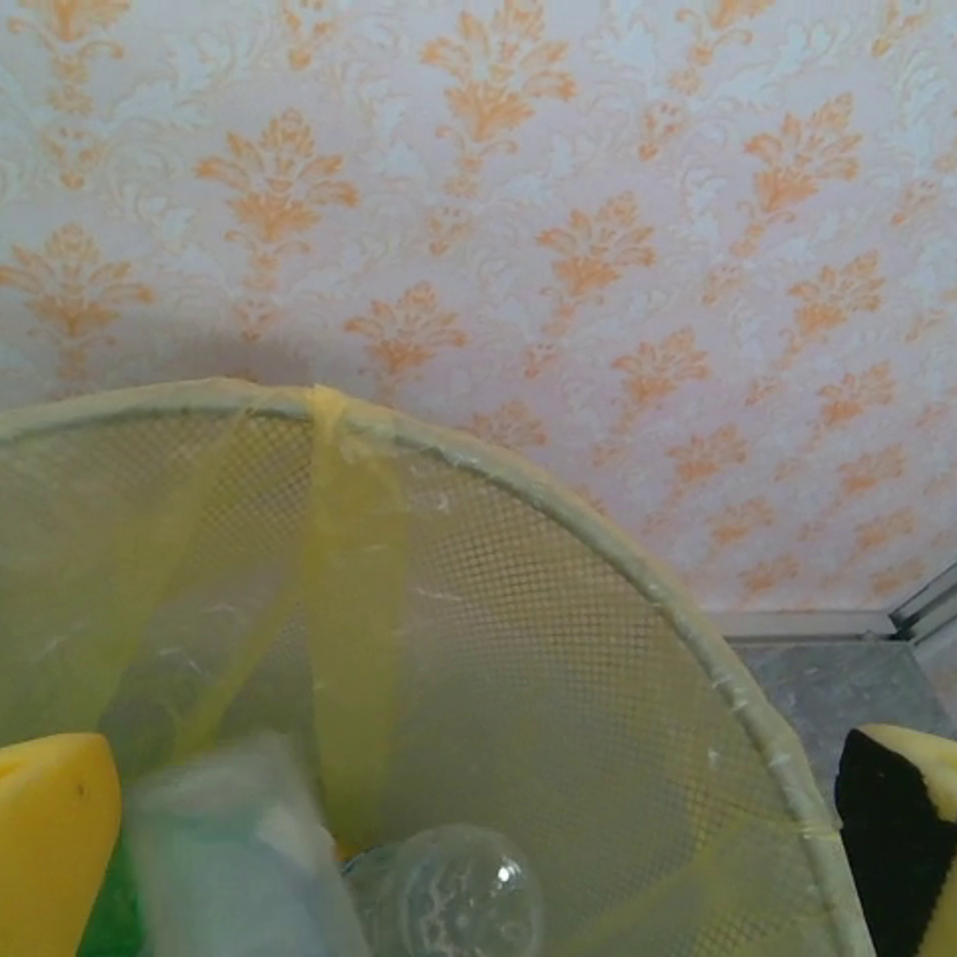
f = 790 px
Side offset from my fingertips to the bin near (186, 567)?

Close to 8.9 cm to the left.

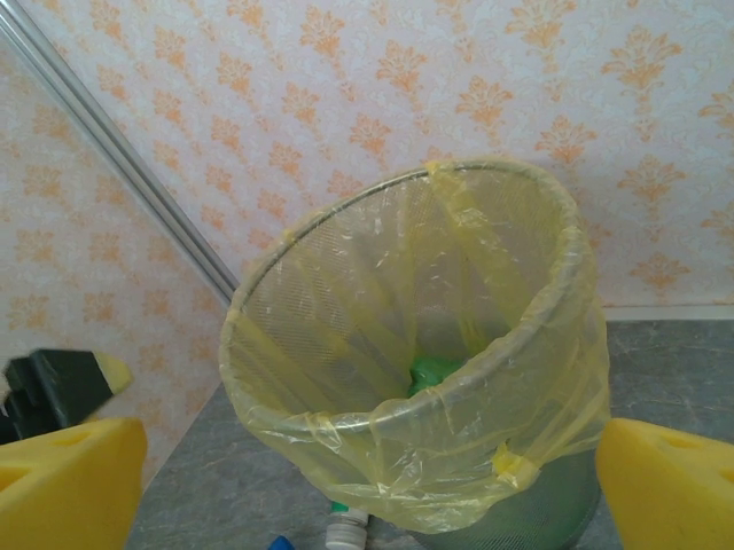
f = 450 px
Side offset from my fingertips to the bottle near (348, 529)?

Close to 2.4 cm to the left.

